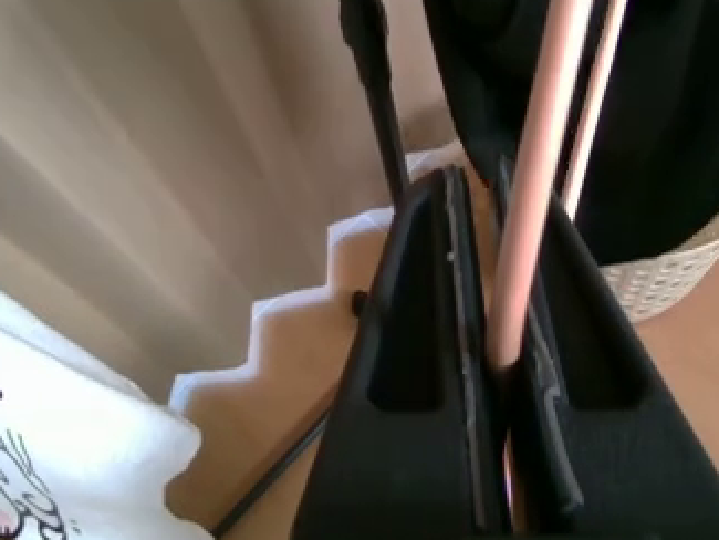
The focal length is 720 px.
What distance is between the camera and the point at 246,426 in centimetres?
114.3

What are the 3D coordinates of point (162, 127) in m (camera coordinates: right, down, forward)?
(-0.217, -0.160, 0.812)

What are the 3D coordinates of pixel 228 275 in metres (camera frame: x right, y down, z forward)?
(-0.186, 0.006, 1.064)

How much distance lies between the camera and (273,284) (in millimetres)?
1162

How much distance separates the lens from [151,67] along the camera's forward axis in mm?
750

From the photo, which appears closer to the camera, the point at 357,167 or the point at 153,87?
the point at 153,87

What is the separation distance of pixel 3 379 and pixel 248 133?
46.1 centimetres

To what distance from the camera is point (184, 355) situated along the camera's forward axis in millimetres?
1099

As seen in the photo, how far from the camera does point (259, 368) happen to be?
118.9cm

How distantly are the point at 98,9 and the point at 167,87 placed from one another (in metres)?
0.12

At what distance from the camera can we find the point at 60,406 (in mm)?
595

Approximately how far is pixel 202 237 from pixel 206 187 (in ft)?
0.27

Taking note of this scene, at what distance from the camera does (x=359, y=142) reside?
1086 mm

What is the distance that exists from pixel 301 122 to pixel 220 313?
0.32m

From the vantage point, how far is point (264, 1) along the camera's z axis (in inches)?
31.06

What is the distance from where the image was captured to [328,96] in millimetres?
970

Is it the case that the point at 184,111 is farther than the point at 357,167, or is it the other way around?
the point at 357,167

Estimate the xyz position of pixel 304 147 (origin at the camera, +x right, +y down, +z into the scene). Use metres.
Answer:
(-0.074, -0.171, 1.000)

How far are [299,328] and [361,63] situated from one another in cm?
72.9

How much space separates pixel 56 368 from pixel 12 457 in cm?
7.2
